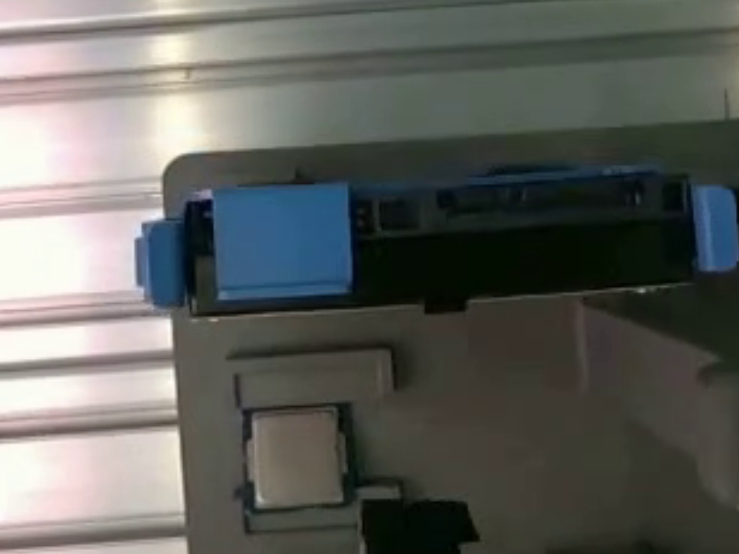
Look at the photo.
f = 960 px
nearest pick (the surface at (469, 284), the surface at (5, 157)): the surface at (469, 284)
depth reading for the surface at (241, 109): 33.6cm
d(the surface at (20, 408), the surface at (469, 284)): 21.7cm
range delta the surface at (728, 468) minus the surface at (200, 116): -12.8cm
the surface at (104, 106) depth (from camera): 33.4cm
